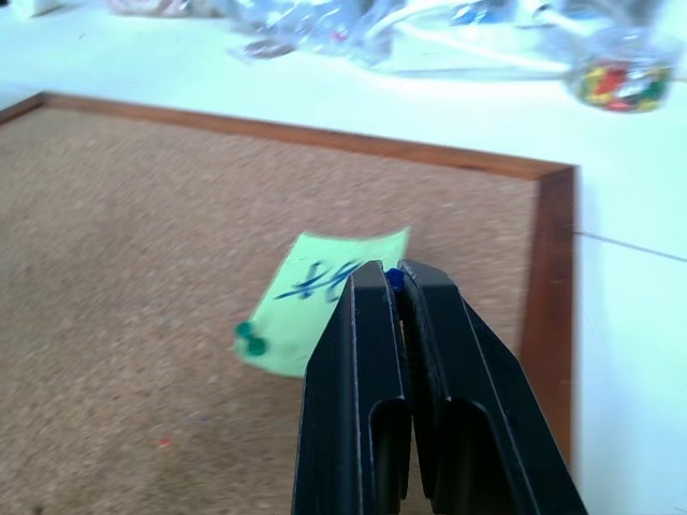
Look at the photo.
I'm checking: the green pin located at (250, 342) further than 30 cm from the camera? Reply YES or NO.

NO

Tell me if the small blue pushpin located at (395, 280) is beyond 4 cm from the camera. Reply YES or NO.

YES

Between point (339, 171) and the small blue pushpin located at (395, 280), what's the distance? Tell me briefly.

roughly 15.7 cm

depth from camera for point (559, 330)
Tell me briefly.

About 14.9 cm from the camera.

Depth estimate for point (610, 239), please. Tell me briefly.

The camera is 19.2 cm from point (610, 239).

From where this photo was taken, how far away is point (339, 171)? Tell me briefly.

23.7 cm.

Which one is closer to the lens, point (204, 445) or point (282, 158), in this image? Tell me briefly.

point (204, 445)

